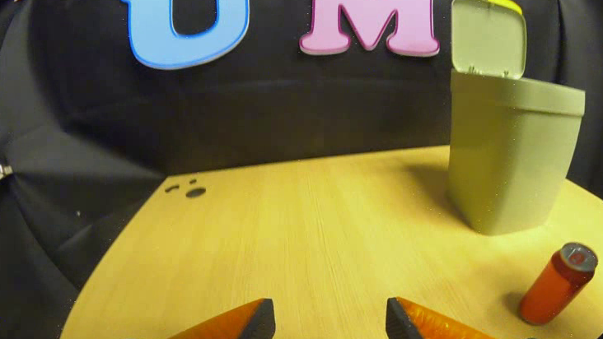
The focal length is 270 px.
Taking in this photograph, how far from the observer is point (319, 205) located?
0.514 metres

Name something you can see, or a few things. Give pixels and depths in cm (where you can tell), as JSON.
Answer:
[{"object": "wooden desktop", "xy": [307, 228], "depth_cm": 44.5}, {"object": "garbage bin", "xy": [511, 158], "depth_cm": 28.7}, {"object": "pop can", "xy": [558, 283]}]

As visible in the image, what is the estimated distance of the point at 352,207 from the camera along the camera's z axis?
0.492 m

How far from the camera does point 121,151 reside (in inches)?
23.76

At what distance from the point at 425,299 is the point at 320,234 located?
0.691 feet

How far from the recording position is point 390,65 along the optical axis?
22.26 inches

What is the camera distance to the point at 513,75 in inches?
15.70

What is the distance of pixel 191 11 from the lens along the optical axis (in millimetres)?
444

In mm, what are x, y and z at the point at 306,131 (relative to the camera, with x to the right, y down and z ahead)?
(10, -110, 659)

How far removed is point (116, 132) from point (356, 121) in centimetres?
63.3

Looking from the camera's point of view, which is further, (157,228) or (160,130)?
(160,130)

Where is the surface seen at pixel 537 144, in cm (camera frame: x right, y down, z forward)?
(33.5, -5.0, 26.6)

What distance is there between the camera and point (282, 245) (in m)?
0.405

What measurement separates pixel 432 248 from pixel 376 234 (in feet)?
0.312

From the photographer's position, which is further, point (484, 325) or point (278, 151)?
point (278, 151)

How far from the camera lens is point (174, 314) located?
0.892 feet

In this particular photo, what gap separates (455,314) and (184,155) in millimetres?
708

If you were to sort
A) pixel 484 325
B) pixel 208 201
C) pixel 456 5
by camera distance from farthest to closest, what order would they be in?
pixel 208 201
pixel 456 5
pixel 484 325
